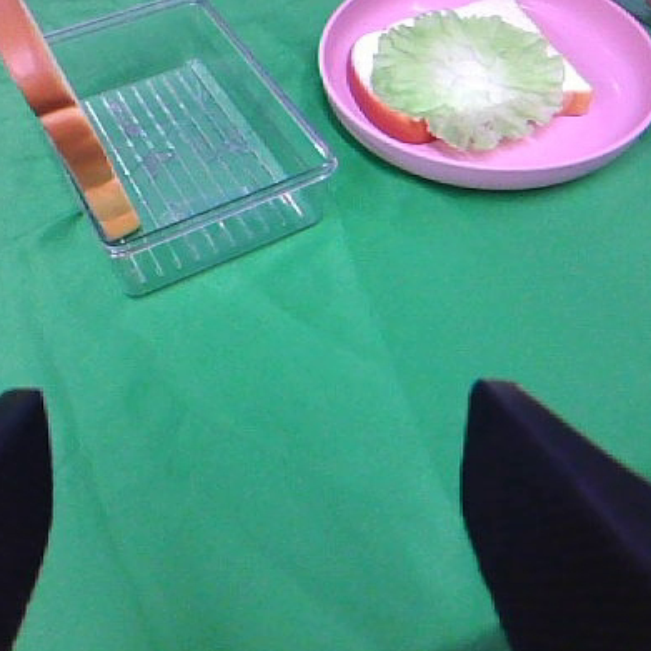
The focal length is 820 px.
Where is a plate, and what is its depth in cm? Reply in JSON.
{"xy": [601, 39], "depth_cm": 54.7}
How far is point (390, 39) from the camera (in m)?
0.529
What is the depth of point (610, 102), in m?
0.518
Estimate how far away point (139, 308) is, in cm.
43.9
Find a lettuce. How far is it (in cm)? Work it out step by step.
Location: (477, 75)
Edges: (374, 72), (561, 92)
Apparent size = √((561 − 374)² + (92 − 72)²) = 188 px
Physical size ≈ 11.3 cm
Distance = focal length × physical size ÷ apparent size = 820 × 11.3 ÷ 188 = 49.3 cm
